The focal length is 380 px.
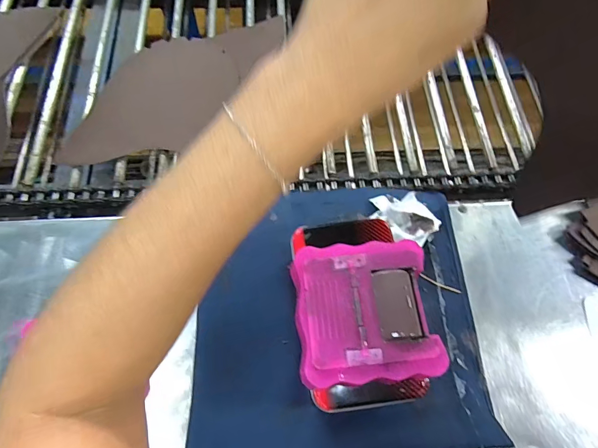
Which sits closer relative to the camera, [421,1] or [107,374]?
[421,1]

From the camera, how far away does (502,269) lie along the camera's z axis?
17.73 inches

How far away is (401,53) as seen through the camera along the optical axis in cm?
15.0

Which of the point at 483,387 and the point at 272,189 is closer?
the point at 272,189

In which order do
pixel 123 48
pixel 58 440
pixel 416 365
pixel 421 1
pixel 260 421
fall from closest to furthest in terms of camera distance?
pixel 421 1 < pixel 58 440 < pixel 416 365 < pixel 260 421 < pixel 123 48

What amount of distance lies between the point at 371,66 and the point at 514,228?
409 mm

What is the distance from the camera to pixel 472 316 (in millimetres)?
429

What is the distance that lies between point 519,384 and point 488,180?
262mm

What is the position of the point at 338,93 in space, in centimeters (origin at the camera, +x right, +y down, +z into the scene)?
(1.6, -5.4, 15.3)

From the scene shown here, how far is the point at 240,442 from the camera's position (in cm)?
35.6

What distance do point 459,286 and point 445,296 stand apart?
0.022 meters

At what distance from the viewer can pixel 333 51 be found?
153 millimetres

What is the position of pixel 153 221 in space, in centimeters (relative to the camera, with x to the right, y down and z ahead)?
(-6.6, -0.1, 16.9)

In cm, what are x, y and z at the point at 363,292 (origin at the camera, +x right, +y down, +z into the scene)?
(5.1, 5.4, 29.8)

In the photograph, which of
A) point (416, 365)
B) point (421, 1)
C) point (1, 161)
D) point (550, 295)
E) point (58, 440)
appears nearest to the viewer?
point (421, 1)

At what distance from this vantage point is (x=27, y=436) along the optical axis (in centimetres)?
17.0

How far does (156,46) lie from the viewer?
1.936 ft

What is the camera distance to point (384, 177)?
0.515 meters

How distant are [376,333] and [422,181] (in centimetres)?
29.4

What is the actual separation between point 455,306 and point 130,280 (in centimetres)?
36.7

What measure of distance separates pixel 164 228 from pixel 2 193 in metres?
0.455

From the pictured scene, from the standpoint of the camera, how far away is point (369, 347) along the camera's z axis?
282 millimetres

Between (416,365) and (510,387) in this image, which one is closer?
(416,365)
